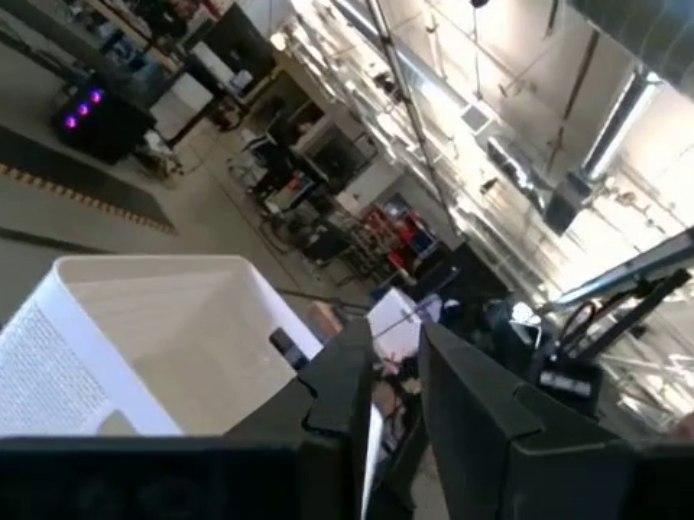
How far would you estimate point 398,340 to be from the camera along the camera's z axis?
2060 mm

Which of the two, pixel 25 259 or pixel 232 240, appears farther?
pixel 232 240

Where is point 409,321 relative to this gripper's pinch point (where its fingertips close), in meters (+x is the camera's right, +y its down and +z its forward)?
(0.276, 0.262, 2.032)

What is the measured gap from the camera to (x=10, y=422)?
0.351 metres

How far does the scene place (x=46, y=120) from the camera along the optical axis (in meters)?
3.151

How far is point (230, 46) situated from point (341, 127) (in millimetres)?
1555

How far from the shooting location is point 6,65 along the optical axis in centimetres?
326.2

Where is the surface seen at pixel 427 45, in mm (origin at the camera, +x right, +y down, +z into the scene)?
(749, -1997, 4345)

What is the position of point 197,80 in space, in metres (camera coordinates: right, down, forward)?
(-1.288, -1.552, 4.072)

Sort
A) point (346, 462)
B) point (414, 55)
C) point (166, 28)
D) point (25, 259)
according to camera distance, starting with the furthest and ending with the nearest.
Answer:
1. point (414, 55)
2. point (166, 28)
3. point (25, 259)
4. point (346, 462)

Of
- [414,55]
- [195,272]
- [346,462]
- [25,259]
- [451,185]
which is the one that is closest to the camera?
[346,462]

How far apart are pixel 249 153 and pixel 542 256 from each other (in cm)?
339.0

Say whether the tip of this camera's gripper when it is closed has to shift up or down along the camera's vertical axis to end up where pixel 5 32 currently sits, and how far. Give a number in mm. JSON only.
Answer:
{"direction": "up", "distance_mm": 1340}

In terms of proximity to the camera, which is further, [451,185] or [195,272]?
[451,185]

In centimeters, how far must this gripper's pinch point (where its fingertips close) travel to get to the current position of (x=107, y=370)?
28.3

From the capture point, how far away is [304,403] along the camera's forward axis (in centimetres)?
6.6

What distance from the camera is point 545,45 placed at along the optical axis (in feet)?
9.591

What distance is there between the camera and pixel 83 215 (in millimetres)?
2672

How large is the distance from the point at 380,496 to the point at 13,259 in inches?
78.82

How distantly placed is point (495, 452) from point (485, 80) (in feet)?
13.904

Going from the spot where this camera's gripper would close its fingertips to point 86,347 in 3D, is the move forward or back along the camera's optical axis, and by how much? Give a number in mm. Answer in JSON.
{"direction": "forward", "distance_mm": 223}

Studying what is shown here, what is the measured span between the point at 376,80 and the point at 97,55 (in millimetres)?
2847

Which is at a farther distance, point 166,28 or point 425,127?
point 425,127

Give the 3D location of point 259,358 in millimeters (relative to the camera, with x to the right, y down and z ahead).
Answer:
(-126, 143, 678)

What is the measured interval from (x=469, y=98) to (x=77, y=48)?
305.6 centimetres

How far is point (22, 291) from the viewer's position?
1.886m

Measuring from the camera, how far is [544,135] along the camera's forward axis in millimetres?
3570
